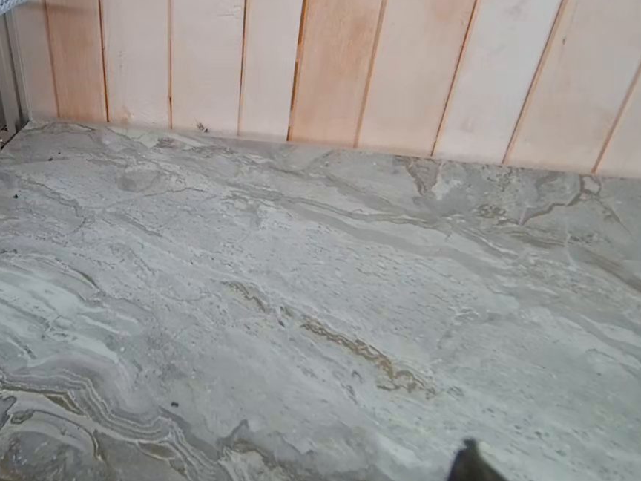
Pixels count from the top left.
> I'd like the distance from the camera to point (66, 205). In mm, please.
Maybe 331 mm.
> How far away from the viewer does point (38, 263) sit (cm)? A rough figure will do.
I'd say 28 cm.
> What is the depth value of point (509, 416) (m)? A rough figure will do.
Looks like 0.27 m.
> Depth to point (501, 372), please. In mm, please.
I'd say 292 mm.
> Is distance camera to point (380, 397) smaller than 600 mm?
yes
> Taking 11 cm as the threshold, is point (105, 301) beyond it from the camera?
yes
